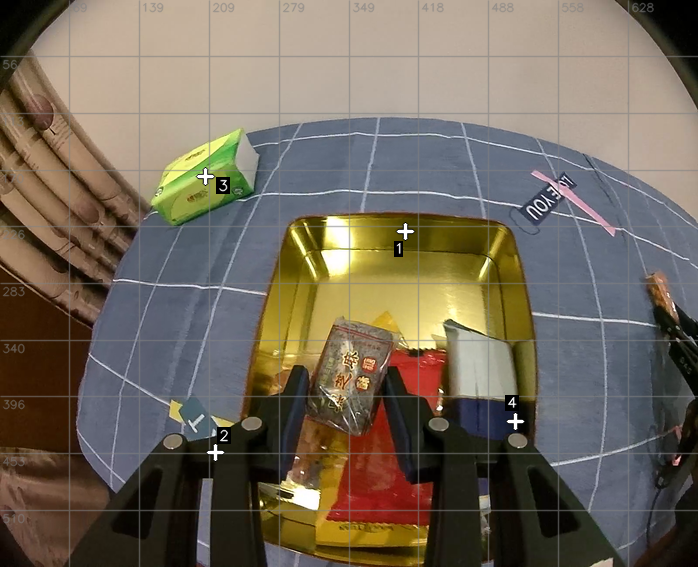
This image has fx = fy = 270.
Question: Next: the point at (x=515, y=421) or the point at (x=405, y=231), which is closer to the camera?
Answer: the point at (x=515, y=421)

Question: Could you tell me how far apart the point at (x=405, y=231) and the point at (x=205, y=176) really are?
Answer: 23.6 centimeters

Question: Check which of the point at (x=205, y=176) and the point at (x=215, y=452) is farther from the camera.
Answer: the point at (x=205, y=176)

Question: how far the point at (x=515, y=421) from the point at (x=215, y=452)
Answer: 16.3 centimeters

